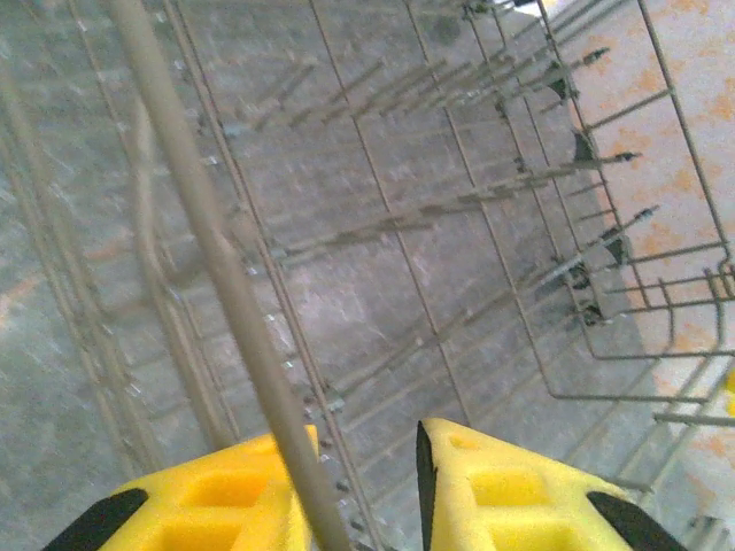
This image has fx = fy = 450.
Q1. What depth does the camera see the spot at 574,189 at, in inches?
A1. roughly 23.1 in

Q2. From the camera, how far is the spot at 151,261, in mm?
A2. roughly 281 mm

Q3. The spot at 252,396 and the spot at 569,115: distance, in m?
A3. roughly 0.570 m

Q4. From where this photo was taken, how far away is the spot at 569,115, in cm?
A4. roughly 62.1 cm

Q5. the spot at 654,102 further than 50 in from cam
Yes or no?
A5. no

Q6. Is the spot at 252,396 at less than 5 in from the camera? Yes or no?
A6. no

